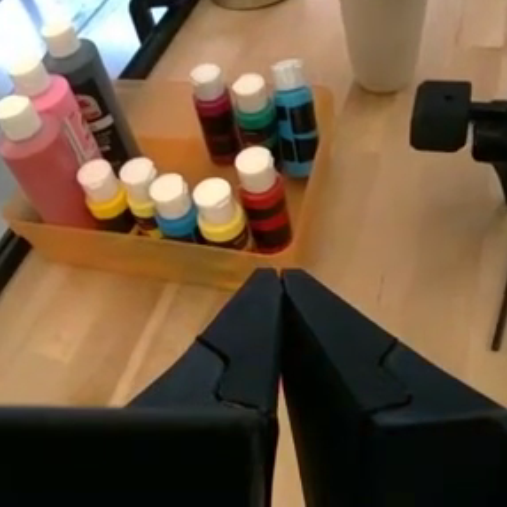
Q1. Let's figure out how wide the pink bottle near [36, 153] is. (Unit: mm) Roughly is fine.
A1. roughly 46 mm

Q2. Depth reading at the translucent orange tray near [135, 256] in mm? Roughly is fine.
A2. roughly 453 mm

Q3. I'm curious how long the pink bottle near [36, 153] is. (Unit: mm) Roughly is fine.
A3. roughly 115 mm

